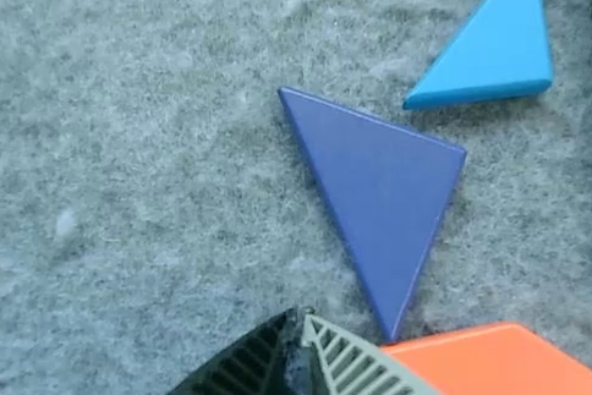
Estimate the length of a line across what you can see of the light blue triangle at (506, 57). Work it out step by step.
Physical size ≈ 2.4 cm
Edge pixels: (464, 24), (544, 88)
Size in the image = √((544 - 464)² + (88 - 24)²) = 102 px
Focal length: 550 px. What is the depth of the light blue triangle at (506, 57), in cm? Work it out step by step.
Depth = focal length · physical size / size in the image = 550 · 2.4 / 102 = 12.9 cm
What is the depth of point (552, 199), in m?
0.132
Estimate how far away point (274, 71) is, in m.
0.140
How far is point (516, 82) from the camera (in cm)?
12.6
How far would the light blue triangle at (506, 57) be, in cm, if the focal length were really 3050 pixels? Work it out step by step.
Depth = focal length · physical size / size in the image = 3050 · 2.4 / 102 = 71.8 cm
